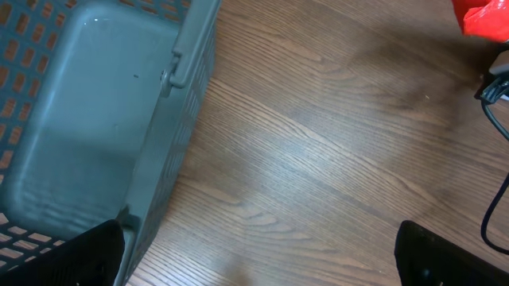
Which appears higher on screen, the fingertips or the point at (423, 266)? the fingertips
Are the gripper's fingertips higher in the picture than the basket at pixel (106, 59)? no
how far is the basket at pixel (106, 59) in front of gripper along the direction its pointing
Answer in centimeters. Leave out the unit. 35.8
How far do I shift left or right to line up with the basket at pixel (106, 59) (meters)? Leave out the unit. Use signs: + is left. 0.239
